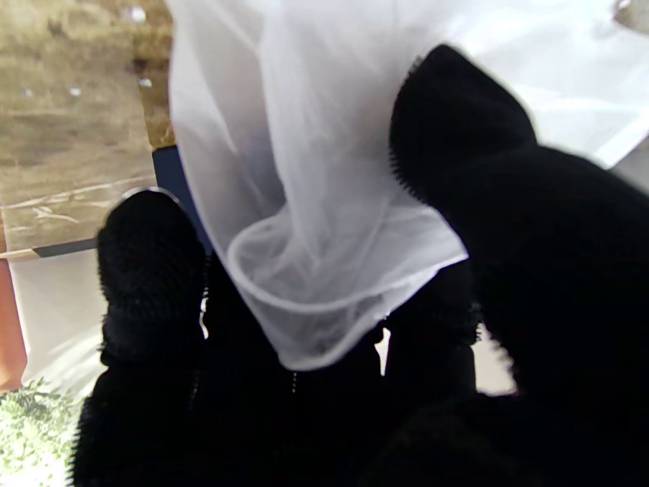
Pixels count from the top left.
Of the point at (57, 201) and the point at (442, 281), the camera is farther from the point at (57, 201).
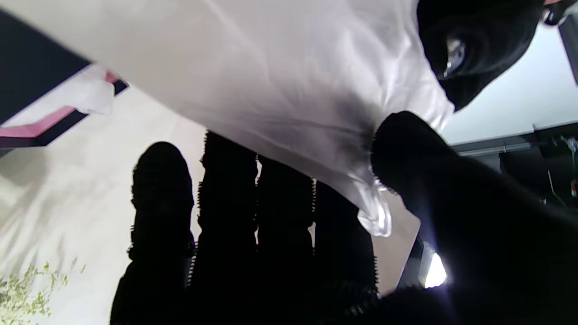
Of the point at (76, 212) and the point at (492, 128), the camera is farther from the point at (492, 128).
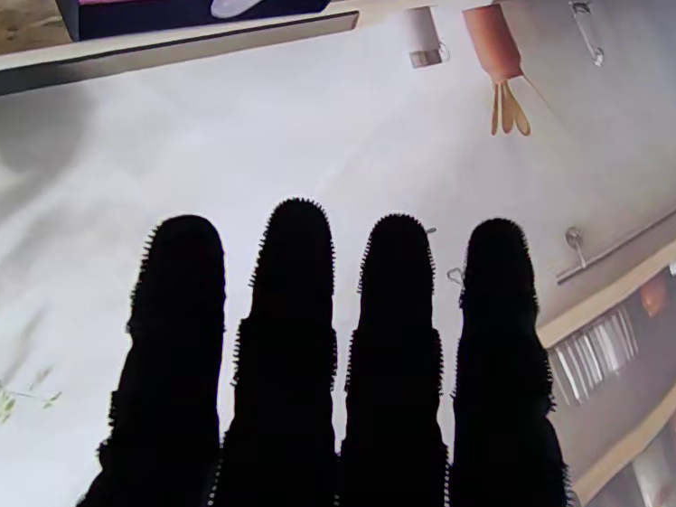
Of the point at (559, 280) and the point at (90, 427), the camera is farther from the point at (559, 280).
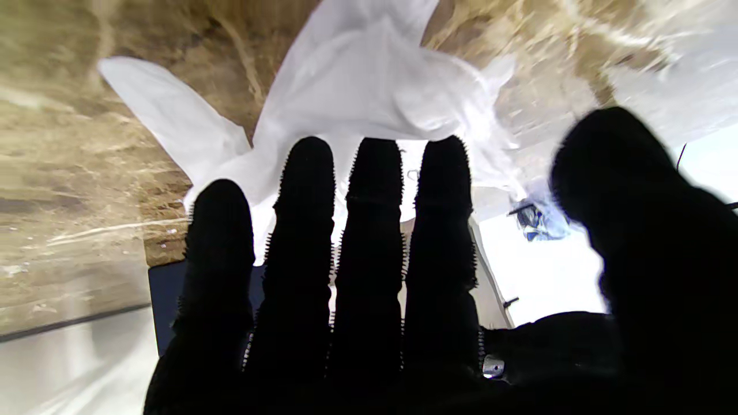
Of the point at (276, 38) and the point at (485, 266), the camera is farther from the point at (485, 266).
